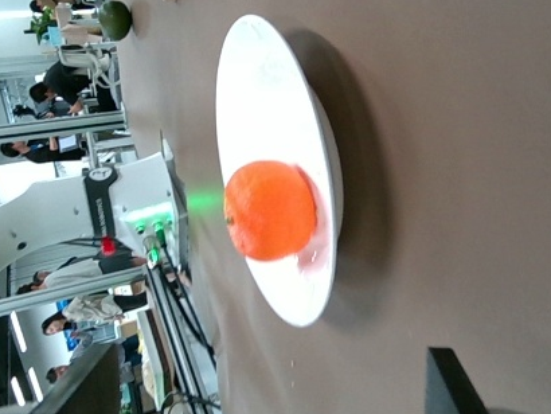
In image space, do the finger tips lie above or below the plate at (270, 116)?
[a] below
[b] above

a

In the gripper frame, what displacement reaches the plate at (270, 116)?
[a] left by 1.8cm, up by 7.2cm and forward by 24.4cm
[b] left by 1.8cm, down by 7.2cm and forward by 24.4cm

a

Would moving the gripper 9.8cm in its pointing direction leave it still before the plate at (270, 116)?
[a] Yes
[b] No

a

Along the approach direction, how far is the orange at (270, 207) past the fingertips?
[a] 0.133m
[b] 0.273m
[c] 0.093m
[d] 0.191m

d

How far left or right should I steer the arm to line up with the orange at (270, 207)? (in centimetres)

Left by 1.5cm

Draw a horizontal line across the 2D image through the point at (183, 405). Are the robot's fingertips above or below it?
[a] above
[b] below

a

